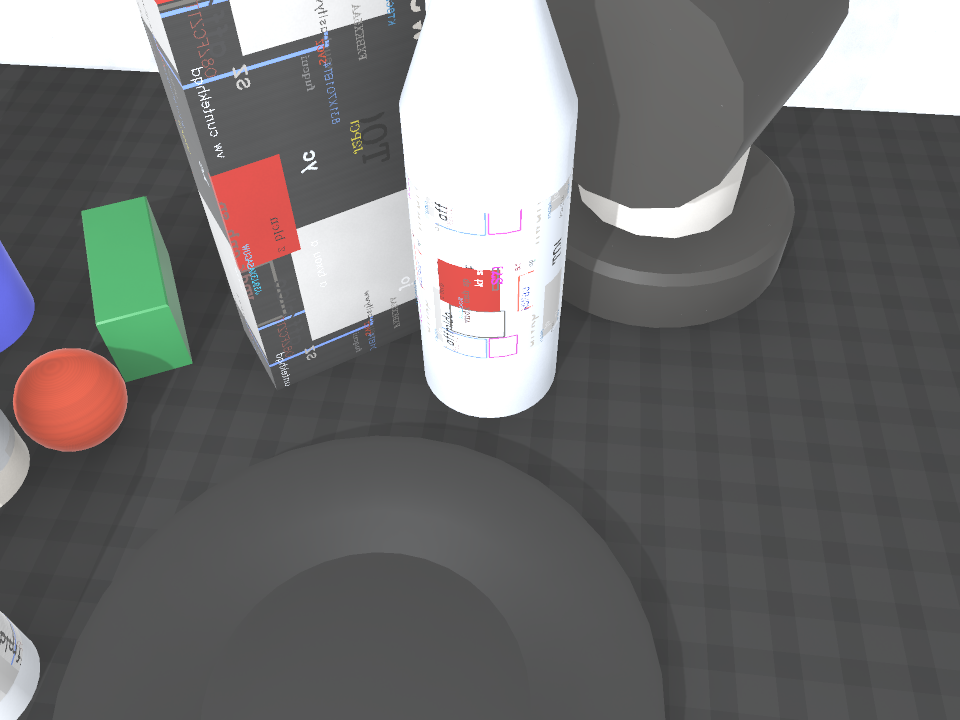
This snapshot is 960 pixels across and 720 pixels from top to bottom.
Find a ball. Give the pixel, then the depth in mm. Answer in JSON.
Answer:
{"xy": [70, 399], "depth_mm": 338}

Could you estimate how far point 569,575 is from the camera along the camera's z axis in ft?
1.019

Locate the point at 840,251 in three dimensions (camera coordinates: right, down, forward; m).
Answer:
(0.184, -0.055, 0.440)

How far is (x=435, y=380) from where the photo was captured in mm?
374

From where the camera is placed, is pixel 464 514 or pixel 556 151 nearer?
pixel 556 151

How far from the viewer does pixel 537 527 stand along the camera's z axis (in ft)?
1.056

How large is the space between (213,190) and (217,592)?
14.5cm

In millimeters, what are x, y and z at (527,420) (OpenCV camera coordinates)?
(21, 26, 374)

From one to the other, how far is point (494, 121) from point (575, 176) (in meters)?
0.116

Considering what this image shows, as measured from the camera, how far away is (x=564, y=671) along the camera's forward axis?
0.966 feet

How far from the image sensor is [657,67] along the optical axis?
31.5cm

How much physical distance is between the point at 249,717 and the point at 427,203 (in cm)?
18.4

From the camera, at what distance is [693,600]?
32.0 cm

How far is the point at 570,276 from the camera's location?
0.401 metres

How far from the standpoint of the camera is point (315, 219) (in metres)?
0.331

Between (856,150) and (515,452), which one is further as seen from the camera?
(856,150)

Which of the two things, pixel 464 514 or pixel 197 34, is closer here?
pixel 197 34

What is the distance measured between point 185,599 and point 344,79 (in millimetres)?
192
